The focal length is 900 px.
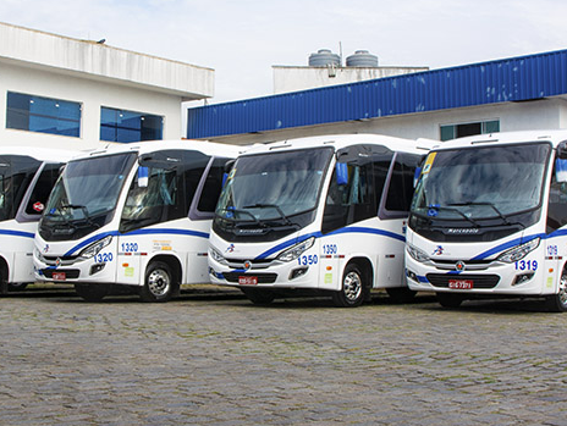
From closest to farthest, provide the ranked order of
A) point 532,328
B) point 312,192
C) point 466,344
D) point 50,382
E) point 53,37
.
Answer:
point 50,382
point 466,344
point 532,328
point 312,192
point 53,37

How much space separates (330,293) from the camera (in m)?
16.4

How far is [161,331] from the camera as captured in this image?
1146cm

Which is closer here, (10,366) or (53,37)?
(10,366)

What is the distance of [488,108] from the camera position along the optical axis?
86.7 ft

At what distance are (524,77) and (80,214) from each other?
13.9 metres

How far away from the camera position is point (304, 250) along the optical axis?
15.3m

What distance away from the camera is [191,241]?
1751 cm

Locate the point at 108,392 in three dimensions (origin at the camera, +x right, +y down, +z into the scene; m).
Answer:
(-1.39, 1.42, 7.11)

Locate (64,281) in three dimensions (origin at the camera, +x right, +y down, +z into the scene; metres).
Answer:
(-4.06, 1.27, 16.50)

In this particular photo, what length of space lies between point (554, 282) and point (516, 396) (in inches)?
301

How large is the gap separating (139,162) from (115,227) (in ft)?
4.40

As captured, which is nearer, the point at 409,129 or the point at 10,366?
the point at 10,366

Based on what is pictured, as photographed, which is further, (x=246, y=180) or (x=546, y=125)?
(x=546, y=125)

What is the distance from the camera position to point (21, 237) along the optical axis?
59.6 ft

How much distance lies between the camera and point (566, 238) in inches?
584

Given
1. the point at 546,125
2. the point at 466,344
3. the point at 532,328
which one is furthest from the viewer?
the point at 546,125

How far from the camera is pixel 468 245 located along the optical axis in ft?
47.6

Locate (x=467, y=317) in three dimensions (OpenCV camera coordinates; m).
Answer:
(2.81, 1.61, 14.16)

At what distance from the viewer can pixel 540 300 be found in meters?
17.9

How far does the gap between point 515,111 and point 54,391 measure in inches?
828

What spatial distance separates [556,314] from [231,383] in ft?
28.5

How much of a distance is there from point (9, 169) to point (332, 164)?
6920 mm
